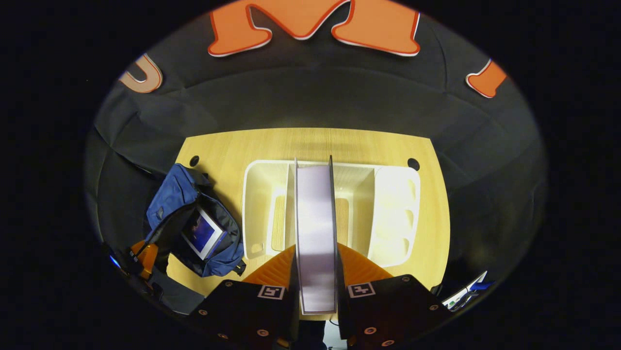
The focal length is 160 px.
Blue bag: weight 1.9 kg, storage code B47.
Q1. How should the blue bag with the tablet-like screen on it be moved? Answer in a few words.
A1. Gently, keeping the screen from falling

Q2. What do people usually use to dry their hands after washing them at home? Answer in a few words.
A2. A hand towel

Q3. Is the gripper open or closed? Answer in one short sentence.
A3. The gripper is partly open, with a pale object between its fingers.

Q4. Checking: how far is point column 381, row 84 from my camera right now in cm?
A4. 25.5 cm.

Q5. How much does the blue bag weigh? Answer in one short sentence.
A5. The blue bag weighs 1.9 kg.

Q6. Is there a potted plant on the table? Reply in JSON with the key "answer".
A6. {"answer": "no"}

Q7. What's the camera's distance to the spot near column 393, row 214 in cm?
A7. 26.7 cm.

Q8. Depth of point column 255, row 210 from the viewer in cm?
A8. 34.9 cm.

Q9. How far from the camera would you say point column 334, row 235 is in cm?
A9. 12.8 cm.

